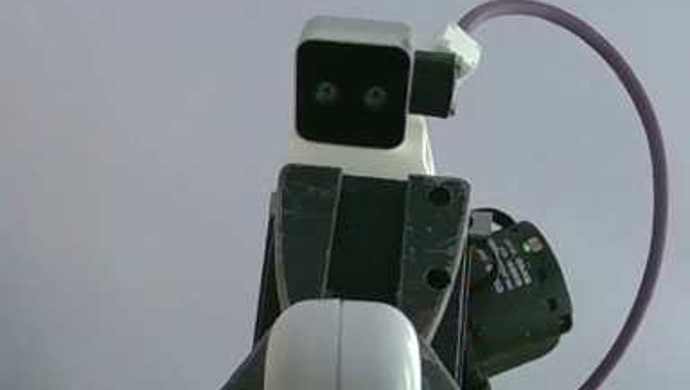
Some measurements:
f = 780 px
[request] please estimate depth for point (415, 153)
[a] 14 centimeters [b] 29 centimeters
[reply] b
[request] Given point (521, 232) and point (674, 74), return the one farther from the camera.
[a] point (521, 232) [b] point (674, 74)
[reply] b
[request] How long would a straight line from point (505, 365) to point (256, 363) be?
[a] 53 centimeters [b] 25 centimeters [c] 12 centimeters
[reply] b
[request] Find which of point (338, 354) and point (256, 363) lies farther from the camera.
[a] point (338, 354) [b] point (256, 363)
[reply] b
